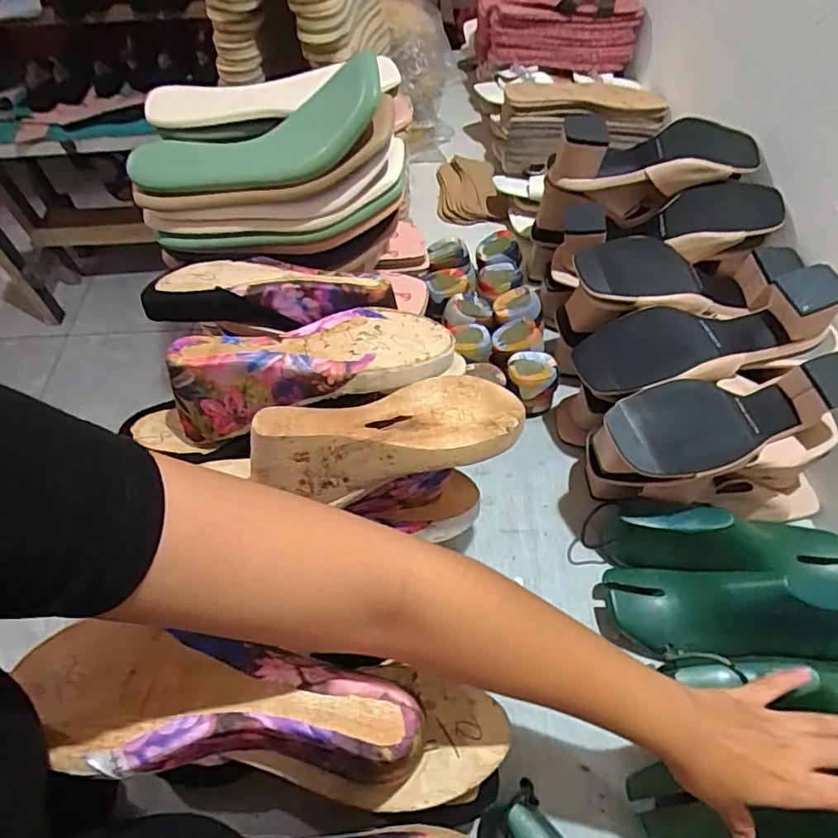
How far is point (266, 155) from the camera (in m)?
0.469
